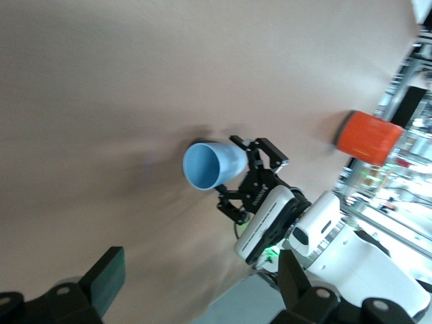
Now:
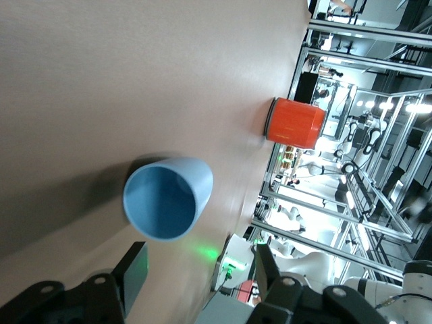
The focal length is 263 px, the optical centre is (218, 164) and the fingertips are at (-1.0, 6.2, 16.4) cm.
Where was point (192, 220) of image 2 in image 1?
[215, 180]
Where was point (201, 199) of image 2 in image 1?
[227, 170]
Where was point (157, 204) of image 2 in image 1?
[204, 169]
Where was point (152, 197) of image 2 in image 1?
[201, 166]
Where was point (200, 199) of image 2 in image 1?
[226, 170]
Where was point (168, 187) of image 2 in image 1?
[213, 161]
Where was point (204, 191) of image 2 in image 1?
[234, 167]
